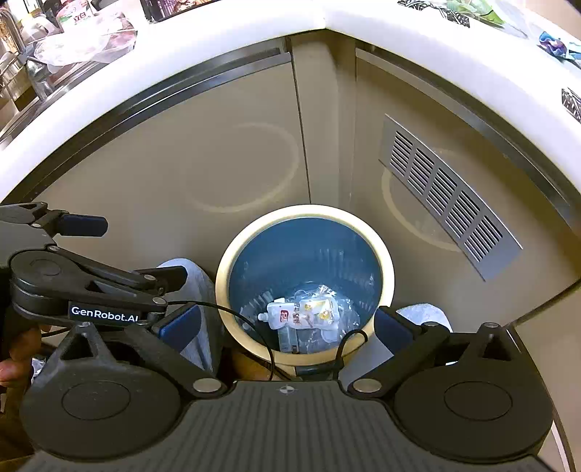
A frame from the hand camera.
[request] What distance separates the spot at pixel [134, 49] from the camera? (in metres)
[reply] The camera is 0.272 metres from the spot at pixel [134, 49].
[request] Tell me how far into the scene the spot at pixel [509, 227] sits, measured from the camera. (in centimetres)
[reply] 20.2 centimetres from the camera.
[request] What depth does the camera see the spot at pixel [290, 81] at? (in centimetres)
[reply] About 33.0 centimetres.
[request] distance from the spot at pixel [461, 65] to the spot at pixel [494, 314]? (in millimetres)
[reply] About 287 millimetres, straight-line.
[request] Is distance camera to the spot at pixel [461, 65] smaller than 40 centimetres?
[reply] Yes
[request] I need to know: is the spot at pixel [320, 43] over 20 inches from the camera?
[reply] No
